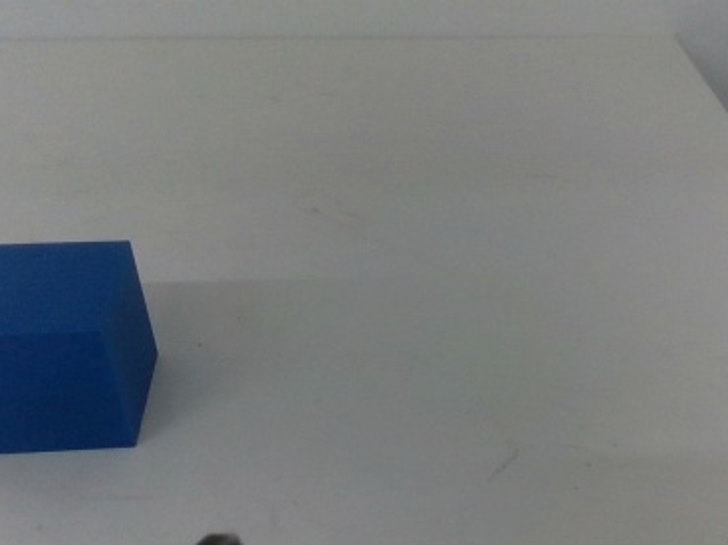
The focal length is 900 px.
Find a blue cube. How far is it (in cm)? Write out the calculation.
Location: (48, 345)
Opposite edges: (38, 244), (47, 450)
Apparent size = sqrt((47 - 38)^2 + (450 - 244)^2) = 206 px
Physical size: about 6.9 cm
Distance = focal length * physical size / apparent size = 900 * 6.9 / 206 = 30.1 cm
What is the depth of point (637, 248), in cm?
40.8
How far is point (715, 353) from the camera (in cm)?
35.1
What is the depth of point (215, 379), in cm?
33.4
